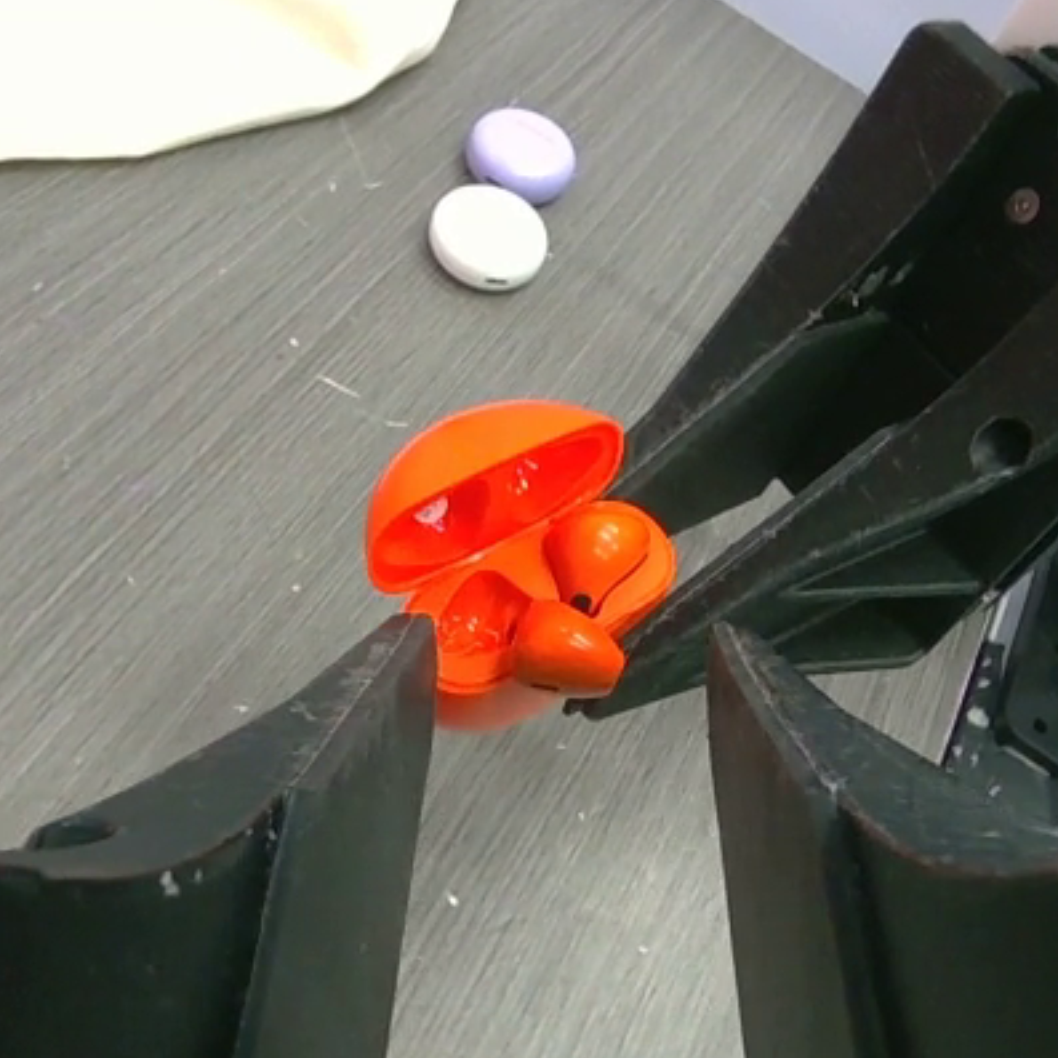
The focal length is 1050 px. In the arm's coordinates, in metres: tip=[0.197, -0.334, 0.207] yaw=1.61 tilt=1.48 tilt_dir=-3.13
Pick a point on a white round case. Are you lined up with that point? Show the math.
White round case: at (489, 238)
Going straight down, the gripper lands at: (532, 692)
Offset right in the image ~ 0.009 m (measured in the arm's xy plane; from this camera angle, the point appears left of the landing spot)
Offset up in the image ~ 0.266 m
Image right, in the arm's axes = (cos(yaw), sin(yaw)) = (cos(1.61), sin(1.61)) = (-0.039, 0.999)
Image up, in the arm's axes = (-sin(yaw), cos(yaw)) = (-0.999, -0.039)
Move = offset right * image right + offset up * image up = 0.009 * (-0.039, 0.999) + 0.266 * (-0.999, -0.039) = (-0.266, -0.001) m
Goal = tip + move = (0.197, -0.334) + (-0.266, -0.001) = (-0.069, -0.335) m
Length of the move = sqrt((-0.266)**2 + (-0.001)**2) = 0.266 m
Lined up (within 0.02 m)? 0.266 >= 0.02, so no
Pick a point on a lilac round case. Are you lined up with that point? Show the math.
Lilac round case: at (523, 153)
Going straight down, the gripper lands at: (532, 692)
Offset right in the image ~ 0.022 m
Offset up in the image ~ 0.319 m
Image right, in the arm's axes = (cos(yaw), sin(yaw)) = (cos(1.61), sin(1.61)) = (-0.039, 0.999)
Image up, in the arm's axes = (-sin(yaw), cos(yaw)) = (-0.999, -0.039)
Move = offset right * image right + offset up * image up = 0.022 * (-0.039, 0.999) + 0.319 * (-0.999, -0.039) = (-0.320, 0.010) m
Goal = tip + move = (0.197, -0.334) + (-0.320, 0.010) = (-0.123, -0.324) m
Length of the move = sqrt((-0.320)**2 + 0.010**2) = 0.320 m
Lined up (within 0.02 m)? 0.320 >= 0.02, so no
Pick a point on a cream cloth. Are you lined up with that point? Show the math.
Cream cloth: at (131, 11)
Going straight down, the gripper lands at: (532, 692)
Offset right in the image ~ -0.143 m
Offset up in the image ~ 0.328 m
Image right, in the arm's axes = (cos(yaw), sin(yaw)) = (cos(1.61), sin(1.61)) = (-0.039, 0.999)
Image up, in the arm's axes = (-sin(yaw), cos(yaw)) = (-0.999, -0.039)
Move = offset right * image right + offset up * image up = -0.143 * (-0.039, 0.999) + 0.328 * (-0.999, -0.039) = (-0.322, -0.156) m
Goal = tip + move = (0.197, -0.334) + (-0.322, -0.156) = (-0.125, -0.490) m
Length of the move = sqrt((-0.322)**2 + (-0.156)**2) = 0.358 m
Lined up (within 0.02 m)? 0.358 >= 0.02, so no
